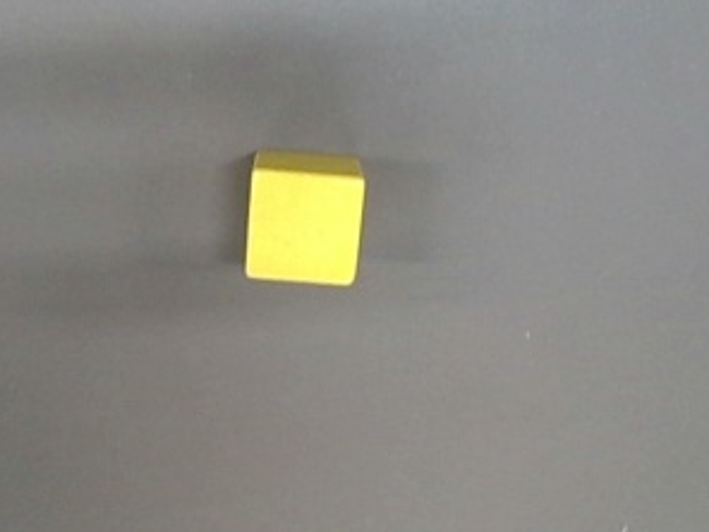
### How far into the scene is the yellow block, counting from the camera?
413 millimetres

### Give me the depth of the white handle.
I can't answer that: there isn't a white handle in the photo.

